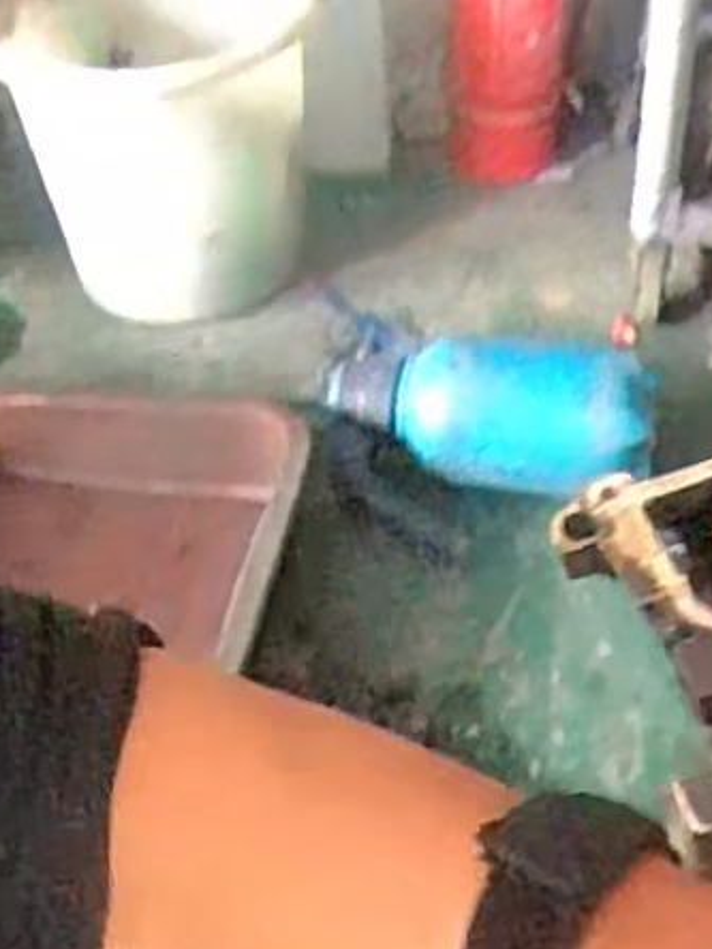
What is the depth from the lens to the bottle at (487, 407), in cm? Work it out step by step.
Edge pixels: (323, 399), (653, 401)
Physical size across the view ≈ 28.8 cm
Size in pixels = √((653 − 323)² + (401 − 399)²) = 330 px
Focal length ≈ 1300 px
Depth = focal length × physical size ÷ size in pixels = 1300 × 28.8 ÷ 330 = 113.5 cm
